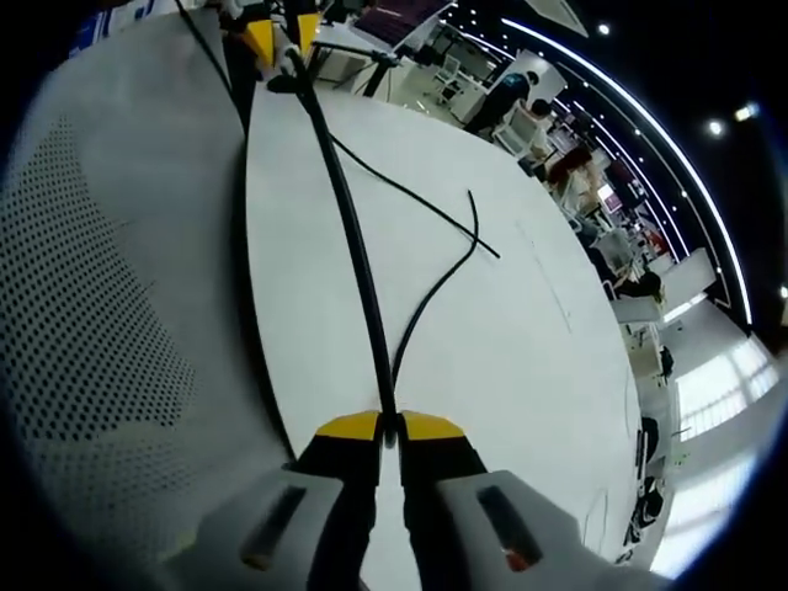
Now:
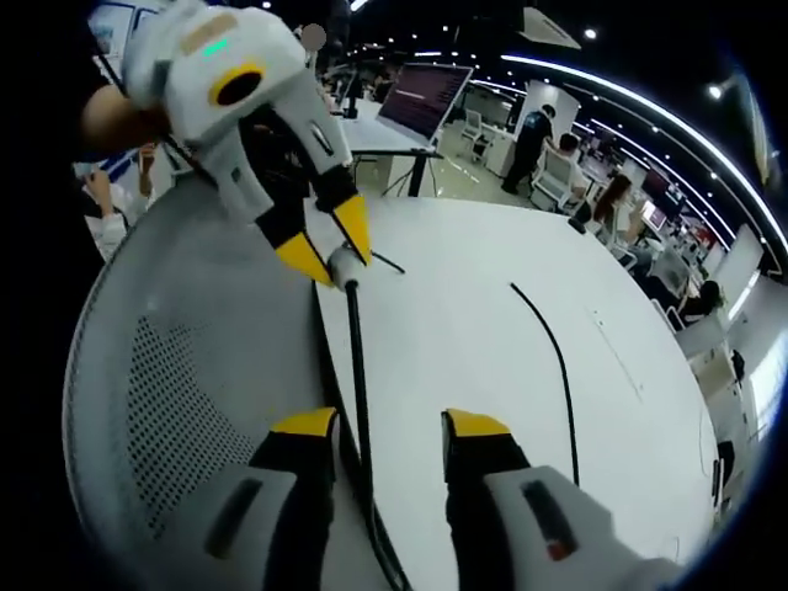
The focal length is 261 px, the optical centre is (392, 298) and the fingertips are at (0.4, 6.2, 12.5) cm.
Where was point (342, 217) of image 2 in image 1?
[301, 23]
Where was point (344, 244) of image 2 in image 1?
[291, 50]
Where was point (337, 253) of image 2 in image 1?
[285, 52]
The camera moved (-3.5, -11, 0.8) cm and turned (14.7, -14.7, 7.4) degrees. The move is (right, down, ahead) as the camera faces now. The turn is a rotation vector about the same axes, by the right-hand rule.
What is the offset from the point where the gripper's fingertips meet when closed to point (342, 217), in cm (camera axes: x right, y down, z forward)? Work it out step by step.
Same point in image 1: (301, 23)
Lens distortion: too large to triangulate
Depth by eye ~ 15.2 cm
Right of the camera ~ -3.0 cm
Down from the camera ~ -5.0 cm
From the fingertips = (right, down, depth) - fingertips = (-3.0, -5.0, 15.2) - (0.4, 6.2, 12.5) = (-3.4, -11.2, 2.7) cm
Between the fingers? no
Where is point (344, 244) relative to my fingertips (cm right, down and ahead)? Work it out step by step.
Same point in image 1: (291, 50)
Lens distortion: too large to triangulate
Depth by eye ~ 17.4 cm
Right of the camera = (x - centre x) * depth / focal length = (344 - 392) * 17.4 / 261 = -3.2 cm
Down from the camera = (y - centre y) * depth / focal length = (244 - 298) * 17.4 / 261 = -3.6 cm
From the fingertips = (right, down, depth) - fingertips = (-3.2, -3.6, 17.4) - (0.4, 6.2, 12.5) = (-3.6, -9.8, 4.9) cm
Between the fingers? no
